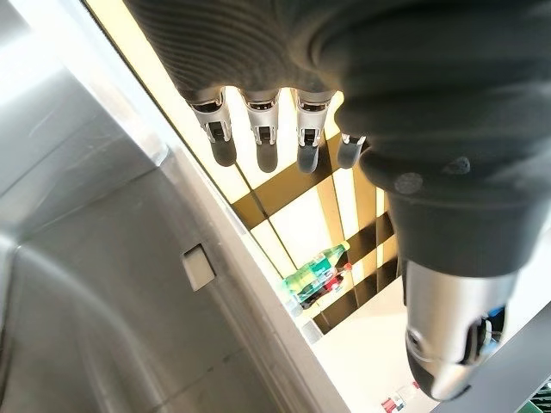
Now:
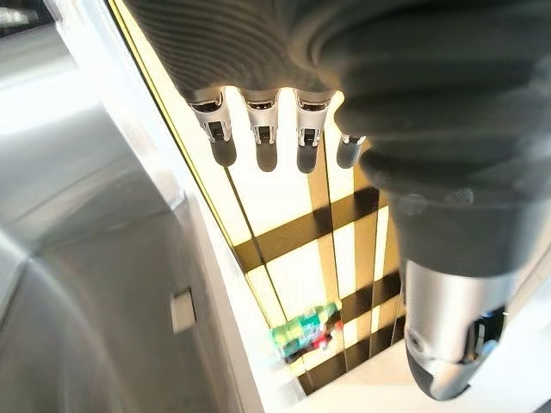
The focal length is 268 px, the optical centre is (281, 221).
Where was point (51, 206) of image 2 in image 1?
[23, 184]
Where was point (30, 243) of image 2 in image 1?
[13, 230]
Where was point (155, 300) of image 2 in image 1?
[165, 263]
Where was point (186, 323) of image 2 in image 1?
[205, 278]
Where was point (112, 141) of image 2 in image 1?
[70, 91]
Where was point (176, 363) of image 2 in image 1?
[204, 321]
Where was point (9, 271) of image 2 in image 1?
[0, 262]
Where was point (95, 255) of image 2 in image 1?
[88, 230]
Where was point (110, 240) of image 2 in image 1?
[100, 211]
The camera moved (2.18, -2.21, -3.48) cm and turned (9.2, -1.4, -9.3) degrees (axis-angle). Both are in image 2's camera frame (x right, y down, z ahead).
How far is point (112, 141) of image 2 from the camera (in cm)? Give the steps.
Same point in image 1: (70, 91)
Lens distortion: small
With the camera's turn undone = (70, 91) rotated by (-9.2, 1.4, 9.3) degrees = (113, 114)
Parallax in y = 114 - 141 = -27 px
Pixels from centre = 114 - 221 = -107 px
Depth = (focal length × move down - pixels from centre × move ahead) / parallax = (268 × (-2.21) - (-107) × (-3.48)) / (-27) = (-592.28 - 372.36) / (-27) = -964.64 / (-27) = 35.7 cm
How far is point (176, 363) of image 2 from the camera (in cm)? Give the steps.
Same point in image 1: (204, 321)
Lens distortion: small
With the camera's turn undone = (204, 321) rotated by (-9.2, 1.4, 9.3) degrees = (186, 358)
Parallax in x = 186 - 176 = 10 px
Pixels from centre = 186 - 281 = -95 px
Depth = (focal length × move right - pixels from centre × move ahead) / parallax = (268 × 2.18 - (-95) × (-3.48)) / 10 = (584.24 - 330.6) / 10 = 253.64 / 10 = 25.4 cm
